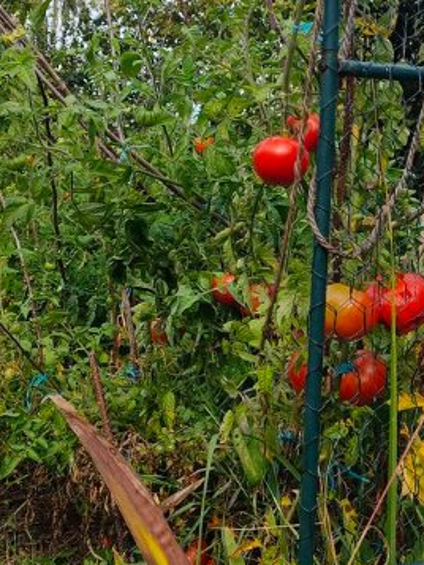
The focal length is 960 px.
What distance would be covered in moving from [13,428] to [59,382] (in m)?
0.15

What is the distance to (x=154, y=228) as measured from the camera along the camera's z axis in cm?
213

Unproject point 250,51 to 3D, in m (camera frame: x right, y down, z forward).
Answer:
(0.09, -0.54, 2.24)

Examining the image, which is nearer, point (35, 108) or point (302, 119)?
point (302, 119)

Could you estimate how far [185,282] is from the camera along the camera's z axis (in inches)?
81.9

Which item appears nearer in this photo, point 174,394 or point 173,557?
point 173,557

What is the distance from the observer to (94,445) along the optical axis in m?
1.31

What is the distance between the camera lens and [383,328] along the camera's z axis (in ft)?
4.67

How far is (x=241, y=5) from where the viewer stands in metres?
2.18

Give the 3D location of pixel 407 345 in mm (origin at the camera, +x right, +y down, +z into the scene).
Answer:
(321, 104, 1559)

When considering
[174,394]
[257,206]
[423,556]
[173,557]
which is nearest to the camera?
[173,557]

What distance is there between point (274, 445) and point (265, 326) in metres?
0.21

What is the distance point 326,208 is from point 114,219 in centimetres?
106

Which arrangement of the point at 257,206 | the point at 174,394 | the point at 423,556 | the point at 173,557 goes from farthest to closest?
the point at 174,394
the point at 257,206
the point at 423,556
the point at 173,557

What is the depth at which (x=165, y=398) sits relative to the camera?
7.04ft

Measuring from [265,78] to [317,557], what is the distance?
3.37 ft

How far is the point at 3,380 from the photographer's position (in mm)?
2428

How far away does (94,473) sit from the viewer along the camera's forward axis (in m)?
2.17

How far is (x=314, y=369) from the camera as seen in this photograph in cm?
124

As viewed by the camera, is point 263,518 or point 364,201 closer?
point 364,201

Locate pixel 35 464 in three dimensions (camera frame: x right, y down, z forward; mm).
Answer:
(-430, 445, 2376)

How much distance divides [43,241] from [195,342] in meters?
0.73

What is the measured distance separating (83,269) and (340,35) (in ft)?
4.35
